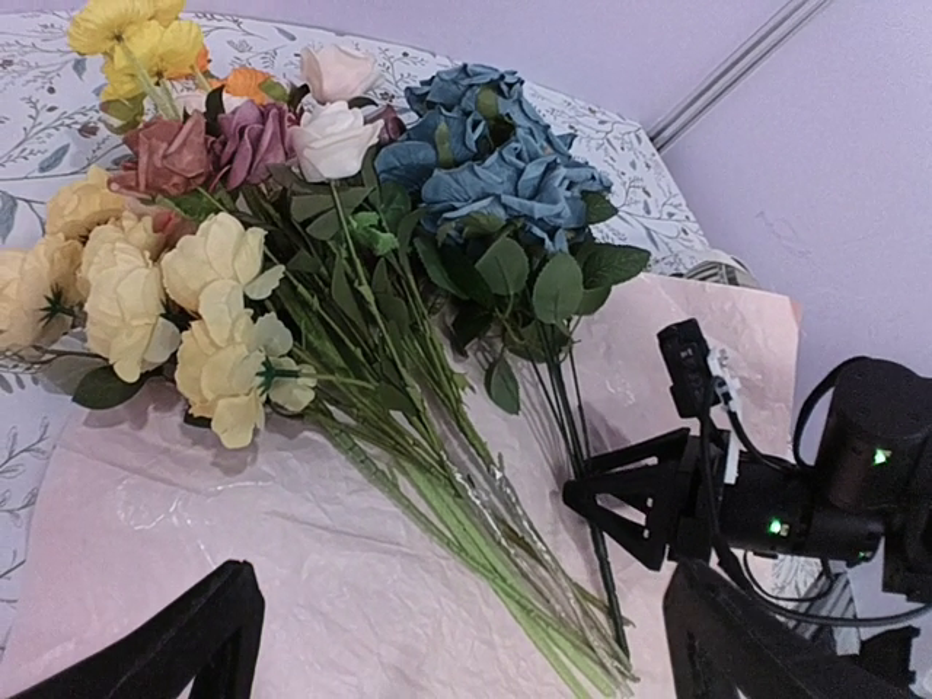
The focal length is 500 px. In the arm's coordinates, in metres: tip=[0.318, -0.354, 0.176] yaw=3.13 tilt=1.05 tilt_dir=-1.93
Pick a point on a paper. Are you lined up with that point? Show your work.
Paper: pixel (373, 615)
Spot straight below the gripper: (297, 588)
Error right in the picture ≈ 0.040 m
Error up in the picture ≈ -0.011 m
Picture right, in the arm's axes = (cos(yaw), sin(yaw)) = (cos(3.13), sin(3.13)) = (-1.000, 0.012)
Picture up, in the arm's axes = (-sin(yaw), cos(yaw)) = (-0.012, -1.000)
Move = error right × picture right + error up × picture up = 0.040 × (-1.000, 0.012) + (-0.011) × (-0.012, -1.000) = (-0.040, 0.011) m
Goal = tip + move = (0.318, -0.354) + (-0.040, 0.011) = (0.278, -0.343) m
Length of the move = √((-0.040)² + 0.011²) = 0.041 m
Lined up (within 0.02 m)? 0.041 ≥ 0.02, so no
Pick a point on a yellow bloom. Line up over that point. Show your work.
Yellow bloom: pixel (105, 21)
Spot straight below the gripper: (297, 588)
Error right in the picture ≈ -0.180 m
Error up in the picture ≈ 0.232 m
Picture right, in the arm's axes = (cos(yaw), sin(yaw)) = (cos(3.13), sin(3.13)) = (-1.000, 0.012)
Picture up, in the arm's axes = (-sin(yaw), cos(yaw)) = (-0.012, -1.000)
Move = error right × picture right + error up × picture up = -0.180 × (-1.000, 0.012) + 0.232 × (-0.012, -1.000) = (0.177, -0.234) m
Goal = tip + move = (0.318, -0.354) + (0.177, -0.234) = (0.495, -0.588) m
Length of the move = √(0.177² + (-0.234)²) = 0.293 m
Lined up before moving (within 0.02 m)? 0.293 ≥ 0.02, so no
